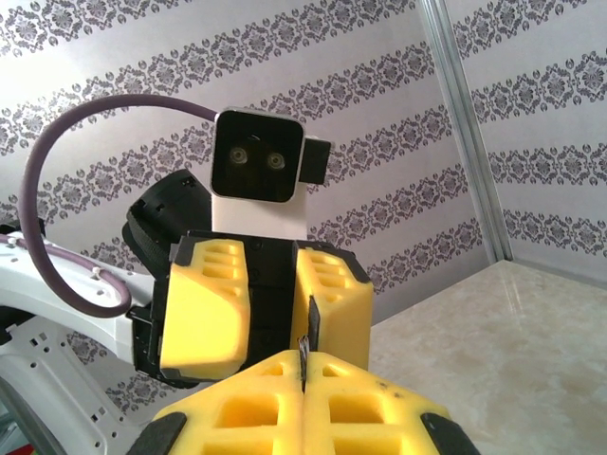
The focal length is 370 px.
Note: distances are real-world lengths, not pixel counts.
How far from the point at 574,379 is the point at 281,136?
52.7 cm

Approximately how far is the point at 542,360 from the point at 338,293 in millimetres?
544

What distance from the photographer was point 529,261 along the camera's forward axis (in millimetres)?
815

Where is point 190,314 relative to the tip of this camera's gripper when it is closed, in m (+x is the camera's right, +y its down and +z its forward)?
(-0.035, -0.010, 0.021)

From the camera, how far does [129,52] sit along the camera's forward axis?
2.148 feet

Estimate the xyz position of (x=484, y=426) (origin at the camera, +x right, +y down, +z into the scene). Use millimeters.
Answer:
(228, 246, 466)

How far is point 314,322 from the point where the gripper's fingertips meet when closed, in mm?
24

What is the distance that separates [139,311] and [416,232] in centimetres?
67.0

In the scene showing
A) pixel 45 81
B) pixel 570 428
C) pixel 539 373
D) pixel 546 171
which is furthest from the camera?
pixel 546 171

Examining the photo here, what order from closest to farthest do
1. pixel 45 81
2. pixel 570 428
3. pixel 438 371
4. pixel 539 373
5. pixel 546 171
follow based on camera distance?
pixel 570 428 → pixel 539 373 → pixel 438 371 → pixel 45 81 → pixel 546 171

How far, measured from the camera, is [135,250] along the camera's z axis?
27.7 cm

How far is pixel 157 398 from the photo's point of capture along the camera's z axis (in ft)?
2.474

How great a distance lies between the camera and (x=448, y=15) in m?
0.744

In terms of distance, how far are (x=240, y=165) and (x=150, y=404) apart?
74.3 centimetres

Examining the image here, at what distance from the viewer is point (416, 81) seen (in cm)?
78.1

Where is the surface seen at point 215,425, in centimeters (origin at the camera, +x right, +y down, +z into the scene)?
(-1.5, 3.2, 6.2)

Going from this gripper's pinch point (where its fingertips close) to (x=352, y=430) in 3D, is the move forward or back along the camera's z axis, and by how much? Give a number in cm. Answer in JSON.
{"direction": "back", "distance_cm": 3.4}

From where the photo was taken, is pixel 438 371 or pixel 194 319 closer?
pixel 194 319

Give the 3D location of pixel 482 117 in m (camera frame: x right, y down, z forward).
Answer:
(0.372, -0.239, 0.773)

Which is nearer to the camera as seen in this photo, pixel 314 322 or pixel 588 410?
pixel 314 322

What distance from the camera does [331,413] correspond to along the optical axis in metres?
0.069

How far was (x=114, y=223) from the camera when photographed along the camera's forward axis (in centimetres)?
69.2

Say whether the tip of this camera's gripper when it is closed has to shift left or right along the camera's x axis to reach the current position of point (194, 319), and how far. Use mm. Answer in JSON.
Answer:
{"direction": "left", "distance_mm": 34}

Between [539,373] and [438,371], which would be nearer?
[539,373]

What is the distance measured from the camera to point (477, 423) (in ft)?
1.548

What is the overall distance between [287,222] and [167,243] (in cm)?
9.9

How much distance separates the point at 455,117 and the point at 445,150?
2.85 inches
